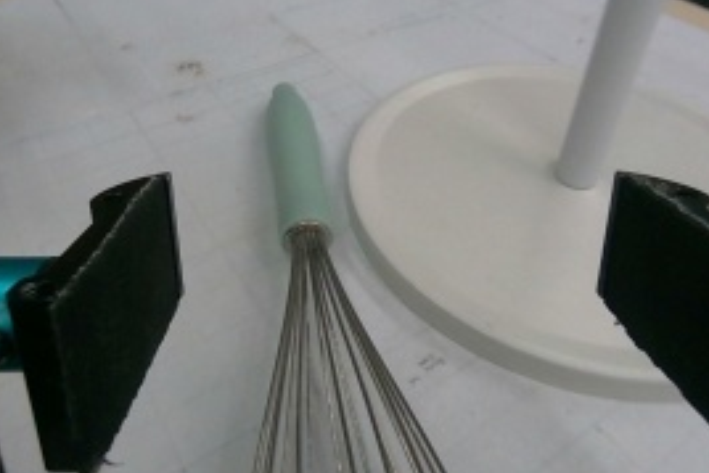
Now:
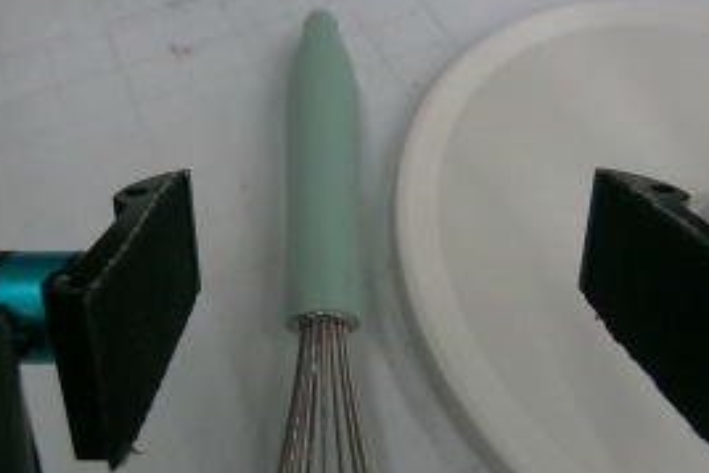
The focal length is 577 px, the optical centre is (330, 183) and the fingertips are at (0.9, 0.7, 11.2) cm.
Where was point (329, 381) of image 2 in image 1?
[317, 274]
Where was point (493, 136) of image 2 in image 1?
[412, 142]
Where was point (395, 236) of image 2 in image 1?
[352, 206]
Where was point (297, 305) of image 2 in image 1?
[287, 223]
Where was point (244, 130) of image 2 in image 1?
[236, 159]
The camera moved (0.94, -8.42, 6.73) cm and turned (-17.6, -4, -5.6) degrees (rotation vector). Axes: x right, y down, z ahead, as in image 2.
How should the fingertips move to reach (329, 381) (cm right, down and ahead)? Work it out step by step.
Same point in image 1: (317, 274)
Lens distortion: small
Corrected for the turn = (317, 274) rotated by (17.6, 4, 5.6) degrees = (357, 96)
Disparity in y = 96 - 381 = -285 px
Pixels from centre = 96 - 183 = -87 px
Depth = (focal length * move down - pixels from centre * move ahead) / disparity = (577 * (-8.42) - (-87) * 6.73) / (-285) = (-4858.34 - (-585.51)) / (-285) = -4272.83 / (-285) = 15.0 cm
Right of the camera = (x - centre x) * depth / focal length = (329 - 330) * 15.0 / 577 = 0.0 cm
Down from the camera = (y - centre y) * depth / focal length = (381 - 183) * 15.0 / 577 = 5.1 cm
From the fingertips = (right, down, depth) - fingertips = (0.0, 5.1, 15.0) - (0.9, 0.7, 11.2) = (-0.9, 4.4, 3.8) cm
Would the fingertips close on that exact spot? no
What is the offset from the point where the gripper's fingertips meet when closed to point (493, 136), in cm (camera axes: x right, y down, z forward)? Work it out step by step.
Same point in image 1: (412, 142)
Lens distortion: small
Corrected for the turn = (412, 142) rotated by (17.6, 4, 5.6) degrees = (474, -36)
Disparity in y = -36 - 136 = -172 px
Pixels from centre = -36 - 183 = -219 px
Depth = (focal length * move down - pixels from centre * move ahead) / disparity = (577 * (-8.42) - (-219) * 6.73) / (-172) = (-4858.34 - (-1473.87)) / (-172) = -3384.47 / (-172) = 19.7 cm
Right of the camera = (x - centre x) * depth / focal length = (493 - 330) * 19.7 / 577 = 5.6 cm
Down from the camera = (y - centre y) * depth / focal length = (136 - 183) * 19.7 / 577 = -1.6 cm
From the fingertips = (right, down, depth) - fingertips = (5.6, -1.6, 19.7) - (0.9, 0.7, 11.2) = (4.7, -2.3, 8.5) cm
Would the fingertips close on that exact spot? no
